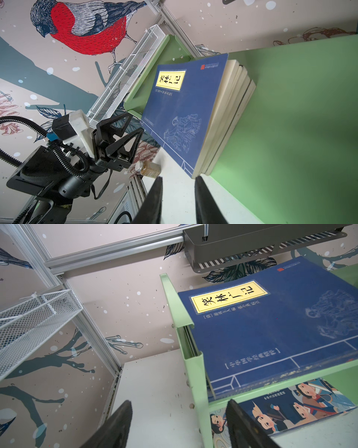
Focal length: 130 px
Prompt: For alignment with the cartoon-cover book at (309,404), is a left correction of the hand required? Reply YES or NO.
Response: NO

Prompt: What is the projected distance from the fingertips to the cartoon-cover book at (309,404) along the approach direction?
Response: approximately 0.075 m

